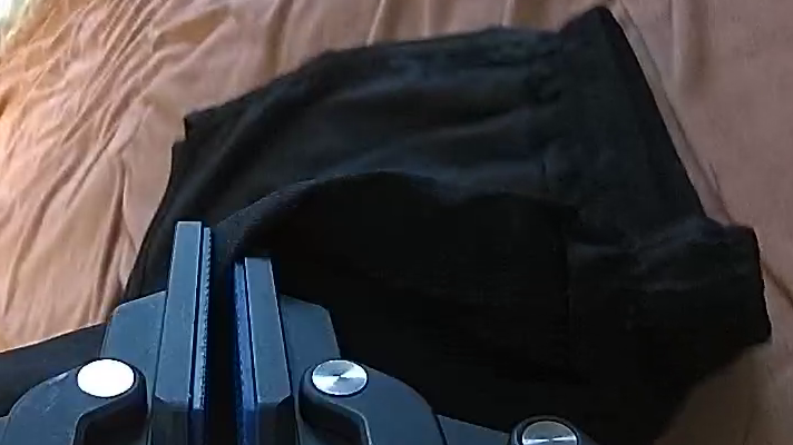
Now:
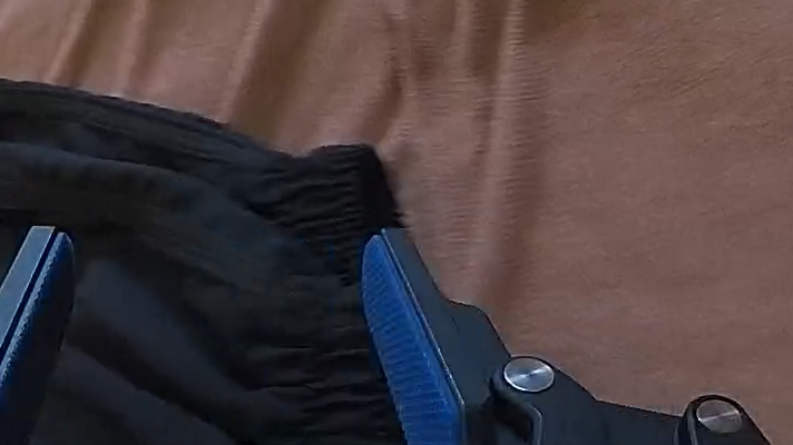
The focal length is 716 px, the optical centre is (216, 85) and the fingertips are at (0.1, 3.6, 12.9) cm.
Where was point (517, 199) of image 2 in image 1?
[696, 24]
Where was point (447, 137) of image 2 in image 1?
[647, 4]
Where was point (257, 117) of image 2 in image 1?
[529, 21]
